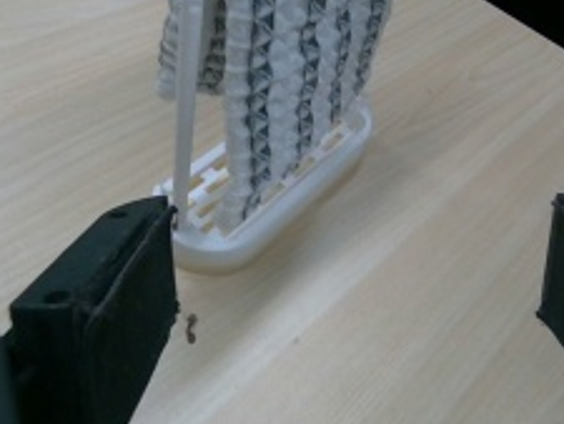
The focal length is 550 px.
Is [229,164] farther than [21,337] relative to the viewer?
Yes

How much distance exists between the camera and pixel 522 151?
39.9 centimetres

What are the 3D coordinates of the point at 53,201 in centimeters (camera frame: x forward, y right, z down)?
(31.6, -12.8, -0.6)

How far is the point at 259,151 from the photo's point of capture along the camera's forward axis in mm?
226

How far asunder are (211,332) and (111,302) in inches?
8.44

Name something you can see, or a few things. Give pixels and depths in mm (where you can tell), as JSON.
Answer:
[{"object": "rack", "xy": [269, 217]}, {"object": "towel", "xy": [309, 26], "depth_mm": 219}]

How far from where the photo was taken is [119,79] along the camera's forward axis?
38.4 centimetres

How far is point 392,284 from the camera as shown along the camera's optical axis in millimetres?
313

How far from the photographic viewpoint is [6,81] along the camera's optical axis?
0.367m

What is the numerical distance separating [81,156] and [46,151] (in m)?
0.021

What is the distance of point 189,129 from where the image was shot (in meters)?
0.224

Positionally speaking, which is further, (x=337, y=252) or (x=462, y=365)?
(x=337, y=252)

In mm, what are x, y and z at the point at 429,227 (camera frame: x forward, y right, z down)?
(343, 95, 9)

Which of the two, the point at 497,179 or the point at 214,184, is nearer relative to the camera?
the point at 214,184

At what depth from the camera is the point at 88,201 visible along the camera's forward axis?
31.9cm

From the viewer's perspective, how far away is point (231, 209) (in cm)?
24.1

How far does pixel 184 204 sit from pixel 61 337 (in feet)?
0.671

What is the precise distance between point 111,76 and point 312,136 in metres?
0.188
